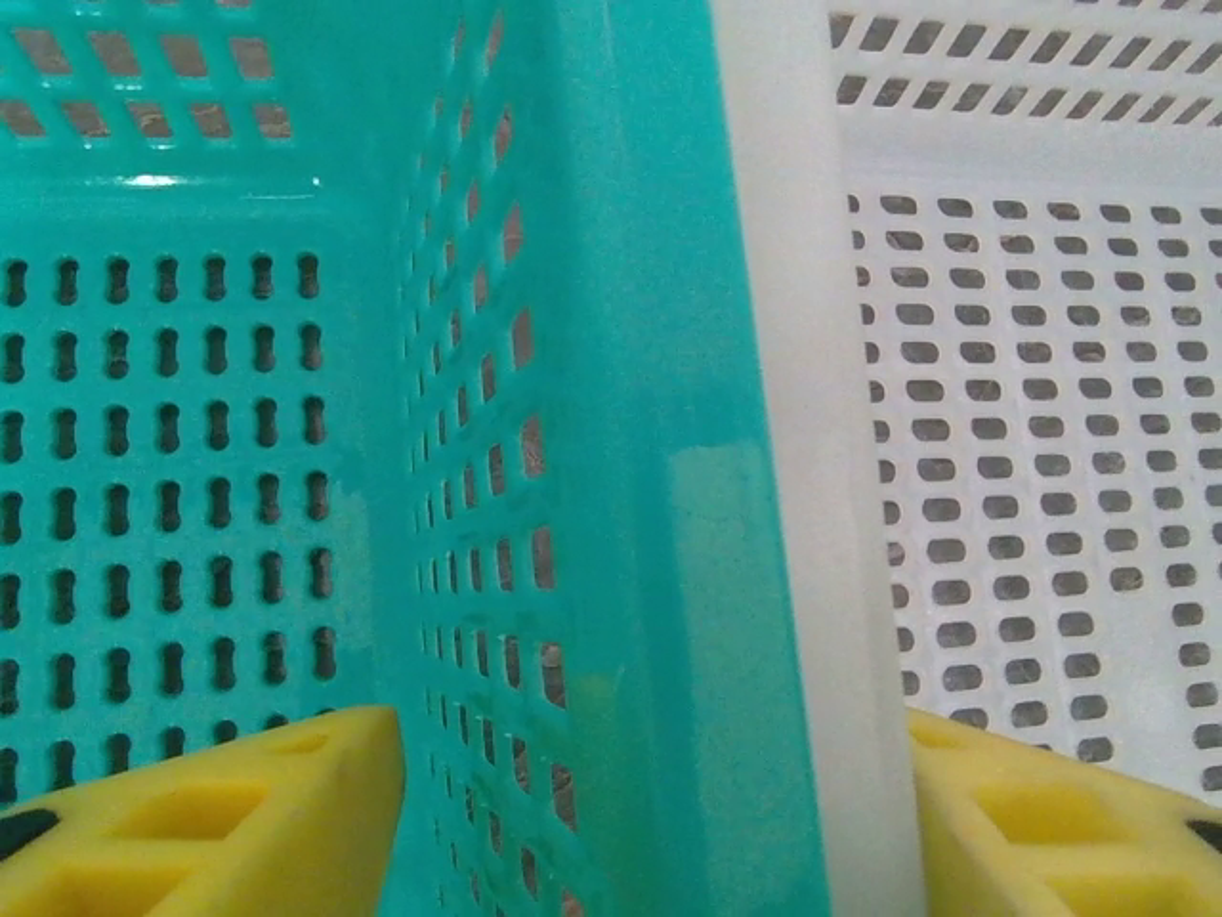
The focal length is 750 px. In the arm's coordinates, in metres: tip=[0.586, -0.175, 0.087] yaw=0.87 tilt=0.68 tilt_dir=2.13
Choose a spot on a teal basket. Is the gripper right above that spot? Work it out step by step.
Teal basket: pixel (384, 402)
Going straight down, the gripper lands at: (611, 738)
Offset right in the picture: about -0.033 m
Offset up in the picture: about 0.058 m
Picture right, in the arm's axes = (cos(yaw), sin(yaw)) = (cos(0.87), sin(0.87)) = (0.645, 0.764)
Picture up, in the arm's axes = (-sin(yaw), cos(yaw)) = (-0.764, 0.645)
Move = offset right * picture right + offset up * picture up = -0.033 * (0.645, 0.764) + 0.058 * (-0.764, 0.645) = (-0.066, 0.012) m
Goal = tip + move = (0.586, -0.175) + (-0.066, 0.012) = (0.520, -0.163) m
Distance to move = sqrt((-0.066)^2 + 0.012^2) = 0.067 m
Lined up (within 0.02 m)? 0.067 >= 0.02, so no
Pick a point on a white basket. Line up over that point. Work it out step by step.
White basket: pixel (1020, 148)
Going straight down, the gripper lands at: (611, 738)
Offset right in the picture: about 0.120 m
Offset up in the picture: about 0.129 m
Picture right, in the arm's axes = (cos(yaw), sin(yaw)) = (cos(0.87), sin(0.87)) = (0.645, 0.764)
Picture up, in the arm's axes = (-sin(yaw), cos(yaw)) = (-0.764, 0.645)
Move = offset right * picture right + offset up * picture up = 0.120 * (0.645, 0.764) + 0.129 * (-0.764, 0.645) = (-0.021, 0.175) m
Goal = tip + move = (0.586, -0.175) + (-0.021, 0.175) = (0.565, 0.000) m
Distance to move = sqrt((-0.021)^2 + 0.175^2) = 0.176 m
Lined up already (within 0.02 m)? 0.176 >= 0.02, so no
